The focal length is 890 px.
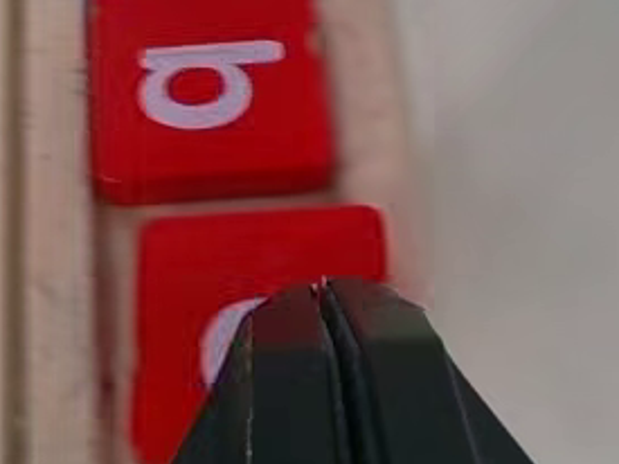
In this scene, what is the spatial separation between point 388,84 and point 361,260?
0.039 metres

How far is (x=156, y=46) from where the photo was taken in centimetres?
12.3

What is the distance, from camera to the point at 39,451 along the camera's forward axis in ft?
0.338

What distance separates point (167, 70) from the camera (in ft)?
0.397

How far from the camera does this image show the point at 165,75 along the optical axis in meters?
0.121

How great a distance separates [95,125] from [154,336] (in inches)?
1.29

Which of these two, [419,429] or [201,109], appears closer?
[419,429]

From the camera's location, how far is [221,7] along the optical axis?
12.6cm

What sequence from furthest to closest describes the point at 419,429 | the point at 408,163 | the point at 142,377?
1. the point at 408,163
2. the point at 142,377
3. the point at 419,429

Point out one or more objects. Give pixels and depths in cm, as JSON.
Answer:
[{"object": "narrow groove", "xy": [14, 147], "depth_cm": 11.9}]

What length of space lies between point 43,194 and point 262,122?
3.0cm

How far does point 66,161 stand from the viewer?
11.9 cm

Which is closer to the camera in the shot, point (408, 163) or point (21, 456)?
point (21, 456)

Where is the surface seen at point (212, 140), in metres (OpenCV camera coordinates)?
(-0.013, -0.012, 0.117)

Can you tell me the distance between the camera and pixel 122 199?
116 millimetres

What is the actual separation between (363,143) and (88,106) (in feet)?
0.126

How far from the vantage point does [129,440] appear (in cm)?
10.0

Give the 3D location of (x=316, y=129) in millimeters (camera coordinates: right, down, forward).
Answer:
(1, -14, 119)
